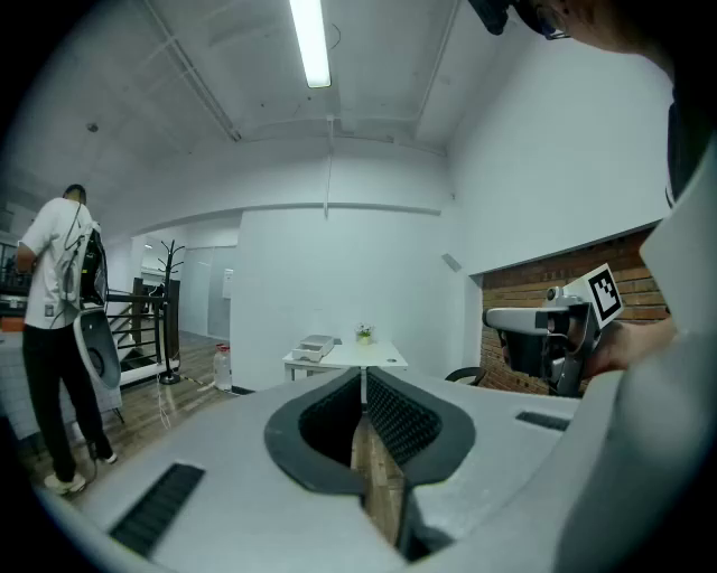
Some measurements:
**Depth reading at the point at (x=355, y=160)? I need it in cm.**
The camera is 175 centimetres from the point at (x=355, y=160).

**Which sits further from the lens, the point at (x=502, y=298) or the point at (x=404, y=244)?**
The point at (x=404, y=244) is the more distant one.

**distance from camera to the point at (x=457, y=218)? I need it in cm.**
Estimated at 170 centimetres.

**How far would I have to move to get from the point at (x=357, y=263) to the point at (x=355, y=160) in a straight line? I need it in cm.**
Estimated: 127 centimetres.

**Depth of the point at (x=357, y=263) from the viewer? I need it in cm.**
Around 169 centimetres.

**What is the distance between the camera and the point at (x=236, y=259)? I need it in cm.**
The camera is 169 centimetres from the point at (x=236, y=259).

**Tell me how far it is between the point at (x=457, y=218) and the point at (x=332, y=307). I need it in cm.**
Roughly 170 centimetres in a straight line.

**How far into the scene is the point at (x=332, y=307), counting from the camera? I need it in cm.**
That's 165 centimetres.

